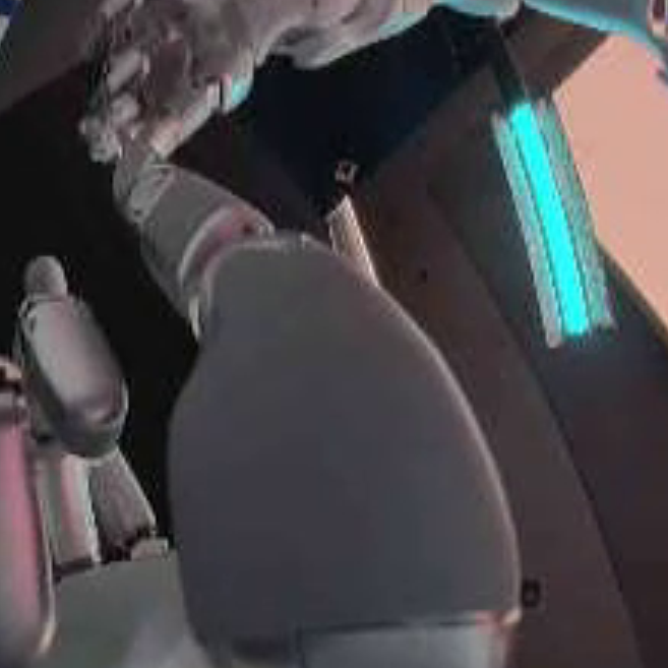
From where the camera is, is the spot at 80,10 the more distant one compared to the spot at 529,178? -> No
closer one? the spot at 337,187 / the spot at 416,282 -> The spot at 416,282
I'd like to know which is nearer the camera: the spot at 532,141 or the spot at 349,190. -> The spot at 532,141
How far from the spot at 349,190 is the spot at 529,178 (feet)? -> 8.4 ft
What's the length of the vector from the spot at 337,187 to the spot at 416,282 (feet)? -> 3.4 ft
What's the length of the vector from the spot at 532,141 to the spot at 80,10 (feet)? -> 2.5 ft
